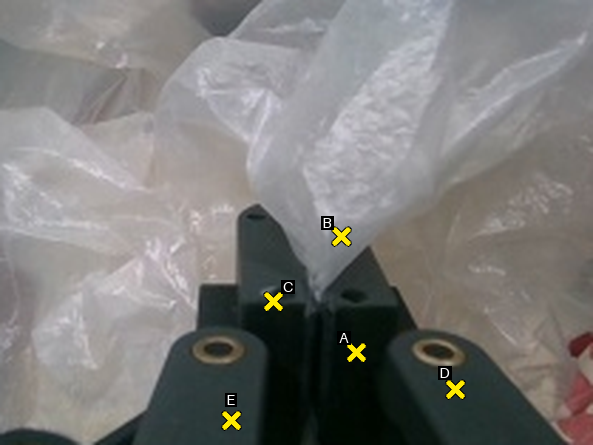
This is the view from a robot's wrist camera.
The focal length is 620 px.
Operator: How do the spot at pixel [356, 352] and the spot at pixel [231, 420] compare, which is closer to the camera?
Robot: the spot at pixel [231, 420]
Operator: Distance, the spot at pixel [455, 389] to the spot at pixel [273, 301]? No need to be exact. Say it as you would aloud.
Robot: one inch
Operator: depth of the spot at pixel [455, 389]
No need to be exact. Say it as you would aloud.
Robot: three inches
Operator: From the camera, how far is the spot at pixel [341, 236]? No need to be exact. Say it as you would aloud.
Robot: four inches
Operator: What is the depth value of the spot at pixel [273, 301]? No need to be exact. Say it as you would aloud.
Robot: three inches
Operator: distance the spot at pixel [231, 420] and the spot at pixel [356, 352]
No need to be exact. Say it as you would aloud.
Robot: one inch
